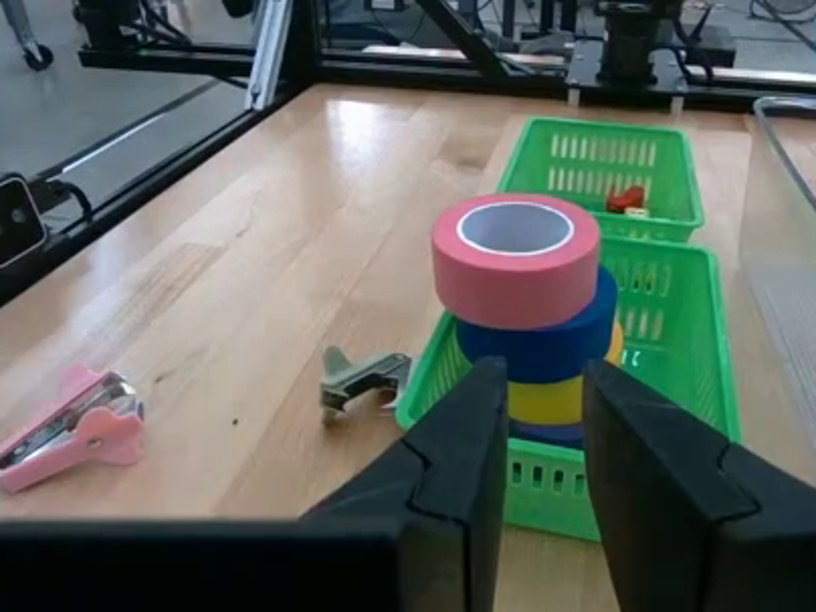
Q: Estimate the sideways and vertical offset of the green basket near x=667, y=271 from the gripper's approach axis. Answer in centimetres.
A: right by 7.8 centimetres, down by 5.7 centimetres
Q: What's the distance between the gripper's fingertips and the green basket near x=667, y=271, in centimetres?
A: 23.2 centimetres
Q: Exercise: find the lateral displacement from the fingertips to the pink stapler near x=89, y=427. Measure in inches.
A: left by 6.6 inches
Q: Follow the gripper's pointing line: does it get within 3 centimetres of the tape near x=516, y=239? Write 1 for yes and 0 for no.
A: 1
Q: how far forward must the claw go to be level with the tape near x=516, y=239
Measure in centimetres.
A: 13.5 centimetres
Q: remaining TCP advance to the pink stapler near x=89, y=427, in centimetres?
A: 12.4 centimetres
